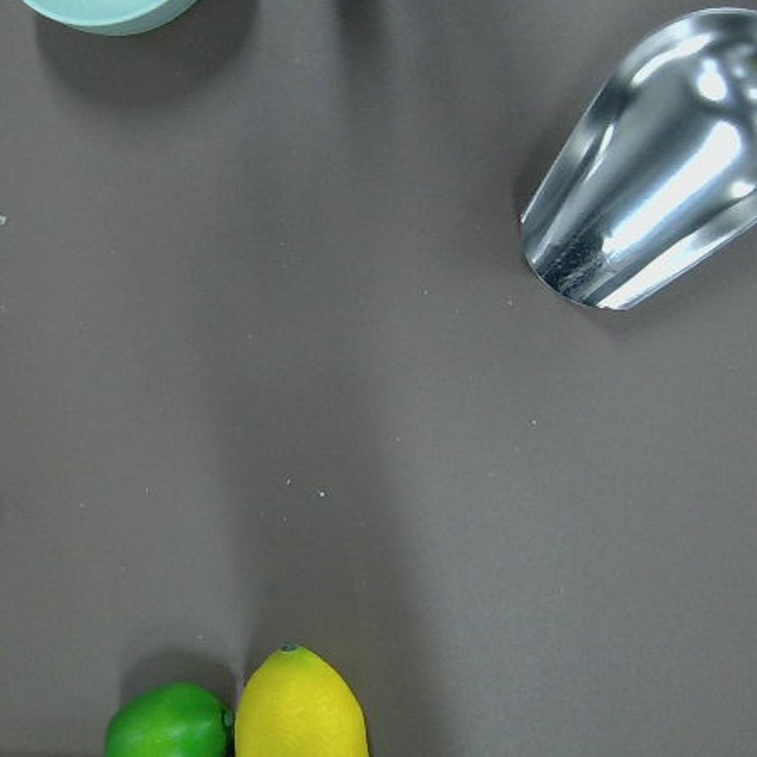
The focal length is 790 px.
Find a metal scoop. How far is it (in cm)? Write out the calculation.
Pixel: (671, 160)
Opposite edges: (630, 54), (750, 229)
Span in pixels = √((750 − 630)² + (229 − 54)²) = 212 px
Real span ≈ 9.9 cm
Distance = focal length × real span / span in pixels = 790 × 9.9 / 212 = 36.9 cm
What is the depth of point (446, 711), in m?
0.414
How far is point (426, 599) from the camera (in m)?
0.417
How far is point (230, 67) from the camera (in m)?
0.440
